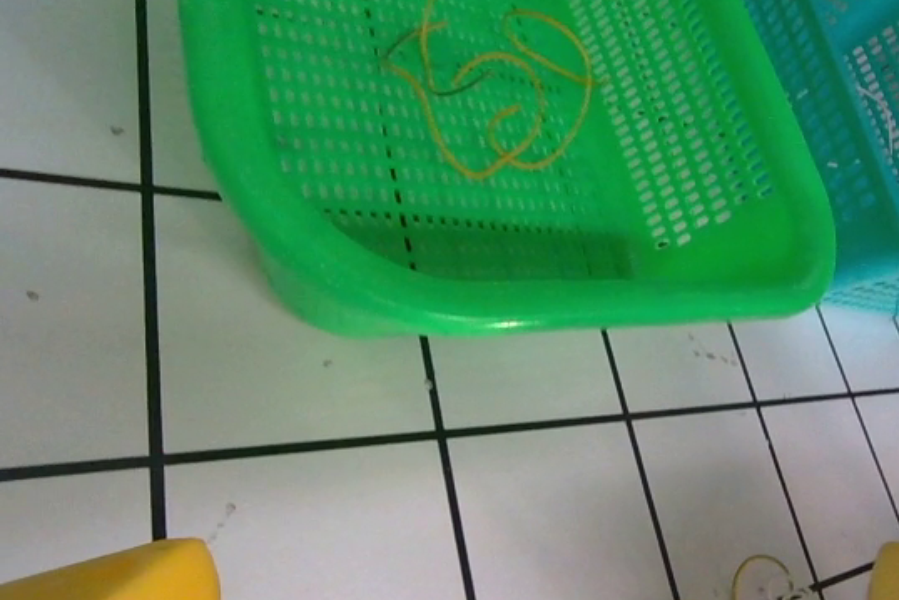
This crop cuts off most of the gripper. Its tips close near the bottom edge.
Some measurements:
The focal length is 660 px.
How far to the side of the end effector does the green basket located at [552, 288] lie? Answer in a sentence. The off-center distance of the green basket located at [552, 288] from the gripper centerline is 4 mm to the right.
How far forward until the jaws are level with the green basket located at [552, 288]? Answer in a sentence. Measured along the approach axis, the fingertips are short of the green basket located at [552, 288] by 110 mm.
